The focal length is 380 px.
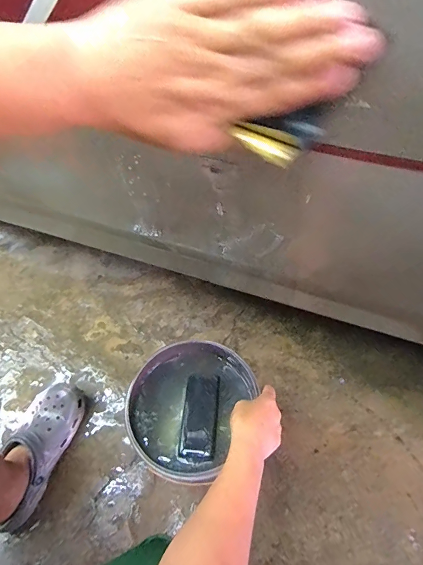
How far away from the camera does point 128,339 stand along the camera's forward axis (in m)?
0.966

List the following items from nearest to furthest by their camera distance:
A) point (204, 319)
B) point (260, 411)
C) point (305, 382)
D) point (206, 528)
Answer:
1. point (206, 528)
2. point (260, 411)
3. point (305, 382)
4. point (204, 319)

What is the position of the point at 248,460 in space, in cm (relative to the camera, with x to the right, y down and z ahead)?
(5.1, 24.3, 51.5)

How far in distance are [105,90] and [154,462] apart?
1.896ft

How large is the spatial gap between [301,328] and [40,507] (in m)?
0.702

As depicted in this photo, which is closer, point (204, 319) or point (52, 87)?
point (52, 87)

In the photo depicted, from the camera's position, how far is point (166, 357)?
707mm

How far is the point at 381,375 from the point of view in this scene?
0.873 metres

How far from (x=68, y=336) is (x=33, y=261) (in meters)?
0.294

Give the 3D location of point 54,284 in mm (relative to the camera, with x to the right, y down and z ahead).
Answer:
(-457, 5, 1095)

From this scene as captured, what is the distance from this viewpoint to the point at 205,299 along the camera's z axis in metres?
1.017

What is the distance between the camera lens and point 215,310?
994 millimetres

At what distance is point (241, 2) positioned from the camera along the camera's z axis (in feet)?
0.719

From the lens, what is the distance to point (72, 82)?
23.7cm

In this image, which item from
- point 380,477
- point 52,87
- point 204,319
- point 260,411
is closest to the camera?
point 52,87

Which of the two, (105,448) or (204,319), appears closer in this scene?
(105,448)

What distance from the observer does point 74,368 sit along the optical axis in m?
0.936

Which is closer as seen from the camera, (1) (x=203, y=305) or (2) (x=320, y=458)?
(2) (x=320, y=458)

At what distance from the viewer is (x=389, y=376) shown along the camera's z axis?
34.33 inches

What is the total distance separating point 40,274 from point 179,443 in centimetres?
71.1

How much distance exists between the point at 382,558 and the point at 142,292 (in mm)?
781

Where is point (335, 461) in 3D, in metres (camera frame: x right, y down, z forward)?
(0.262, 0.377, 0.793)

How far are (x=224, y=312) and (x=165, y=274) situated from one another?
0.211 metres
